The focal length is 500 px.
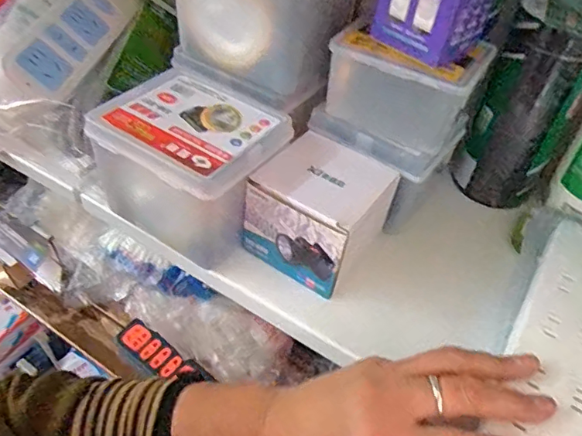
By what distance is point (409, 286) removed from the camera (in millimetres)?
473

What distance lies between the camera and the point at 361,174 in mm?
359

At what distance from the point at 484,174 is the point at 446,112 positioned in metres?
0.127

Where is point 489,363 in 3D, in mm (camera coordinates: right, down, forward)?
(113, 83, 286)

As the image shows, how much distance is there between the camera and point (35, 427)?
318 millimetres

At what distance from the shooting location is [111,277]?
58.4 centimetres

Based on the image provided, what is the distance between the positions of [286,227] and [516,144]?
0.695 feet

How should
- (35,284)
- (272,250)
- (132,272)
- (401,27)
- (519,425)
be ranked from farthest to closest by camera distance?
(35,284) > (132,272) > (272,250) > (401,27) > (519,425)

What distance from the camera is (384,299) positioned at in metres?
0.476

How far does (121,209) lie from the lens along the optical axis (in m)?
0.386

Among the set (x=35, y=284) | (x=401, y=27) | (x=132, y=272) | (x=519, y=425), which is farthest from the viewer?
(x=35, y=284)

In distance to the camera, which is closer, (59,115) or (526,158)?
(59,115)

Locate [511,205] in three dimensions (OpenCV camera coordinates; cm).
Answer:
(19.4, -1.1, 44.4)

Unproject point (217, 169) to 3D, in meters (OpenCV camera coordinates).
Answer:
(-0.046, -0.031, 0.315)

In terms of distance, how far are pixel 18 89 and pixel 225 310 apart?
335mm

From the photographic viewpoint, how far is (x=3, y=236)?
74.8 cm

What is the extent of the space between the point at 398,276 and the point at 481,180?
0.116 m

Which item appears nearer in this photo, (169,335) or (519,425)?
(519,425)

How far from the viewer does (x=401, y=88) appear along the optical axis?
0.330m

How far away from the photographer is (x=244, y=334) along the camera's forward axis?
0.602 metres

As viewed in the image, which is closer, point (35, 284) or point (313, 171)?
point (313, 171)

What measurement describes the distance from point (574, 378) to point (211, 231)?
0.242 metres

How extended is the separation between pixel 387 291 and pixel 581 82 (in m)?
0.235
